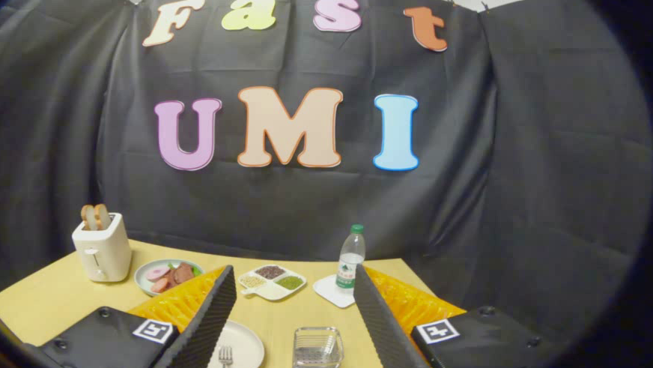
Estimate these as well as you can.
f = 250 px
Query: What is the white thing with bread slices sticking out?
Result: A toaster
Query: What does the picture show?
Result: A gripper's two fingers reach over a wooden table set with food, dishes and a bottle, in front of a black curtain with colourful letters.
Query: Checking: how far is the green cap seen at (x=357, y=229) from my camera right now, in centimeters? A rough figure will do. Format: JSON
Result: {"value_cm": 60}
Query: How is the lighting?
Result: Bright and fairly even
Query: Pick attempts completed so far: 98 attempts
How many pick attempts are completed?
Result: 98 pick attempts have been completed.
